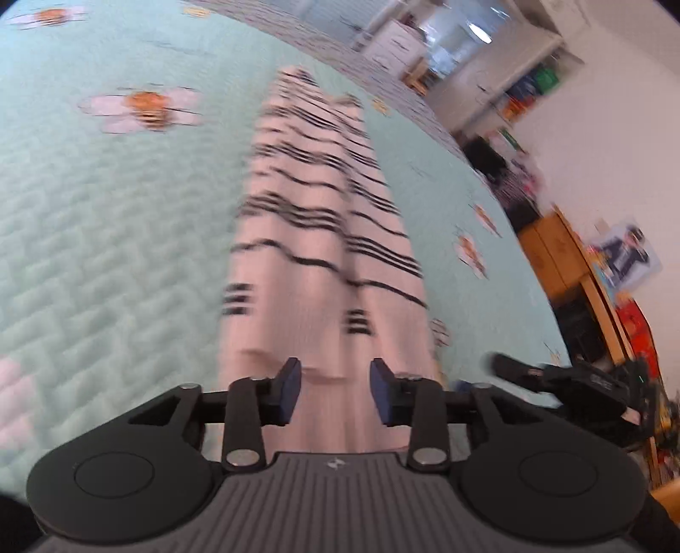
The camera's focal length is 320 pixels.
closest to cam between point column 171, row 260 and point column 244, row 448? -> point column 244, row 448
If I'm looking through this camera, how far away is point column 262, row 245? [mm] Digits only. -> 205
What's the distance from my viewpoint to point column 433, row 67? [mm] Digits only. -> 4234
